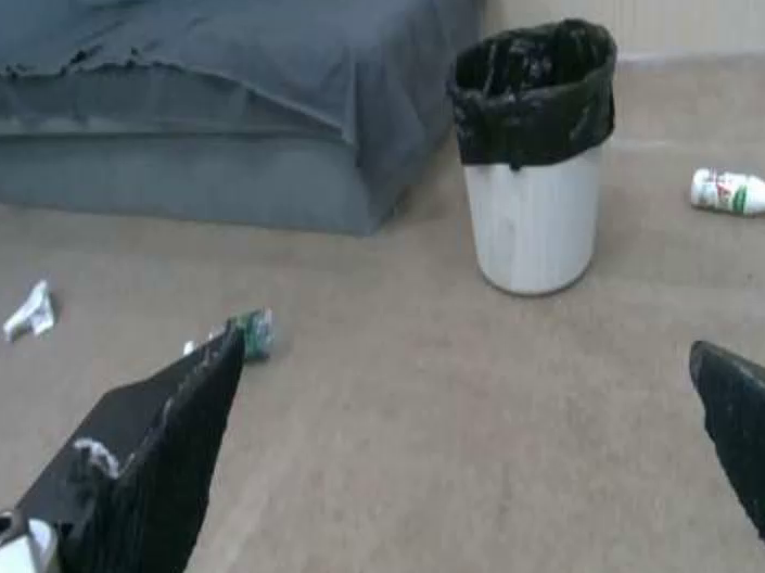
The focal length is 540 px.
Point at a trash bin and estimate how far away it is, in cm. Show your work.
Position in the image: (533, 160)
Edge pixels: (464, 172), (600, 149)
Apparent span = √((600 − 464)² + (172 − 149)²) = 138 px
Physical span ≈ 19.7 cm
Depth = focal length × physical span ÷ apparent span = 540 × 19.7 ÷ 138 = 77.1 cm
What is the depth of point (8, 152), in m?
1.482
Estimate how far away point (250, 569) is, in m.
0.649
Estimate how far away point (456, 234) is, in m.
1.041
